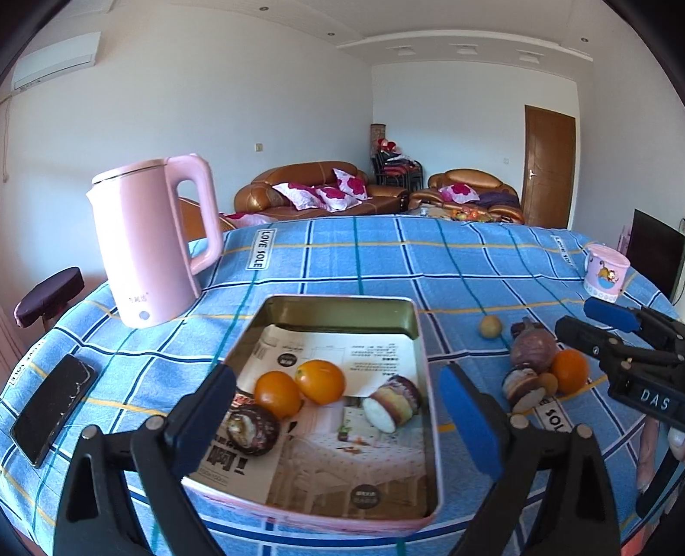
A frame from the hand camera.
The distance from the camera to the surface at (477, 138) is 329.1 cm.
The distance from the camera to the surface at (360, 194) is 300.4 cm.
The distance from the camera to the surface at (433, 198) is 314.4 cm.
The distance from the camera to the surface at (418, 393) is 16.7 cm.
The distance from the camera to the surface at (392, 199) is 313.5 cm.
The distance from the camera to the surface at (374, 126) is 406.6 cm.
